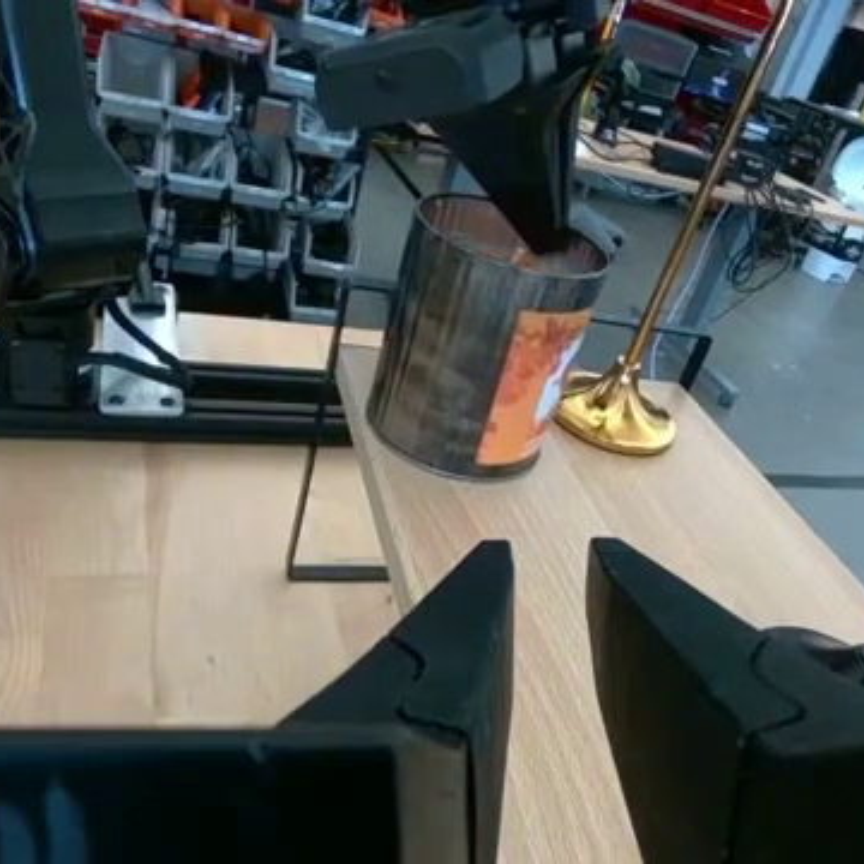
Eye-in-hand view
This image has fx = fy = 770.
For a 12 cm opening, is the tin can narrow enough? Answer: Yes
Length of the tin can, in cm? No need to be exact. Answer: The object referred to as the tin can is roughly 10 cm long.
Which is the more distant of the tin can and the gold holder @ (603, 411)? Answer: Out of the tin can and the gold holder @ (603, 411), the one further from the camera is the gold holder.
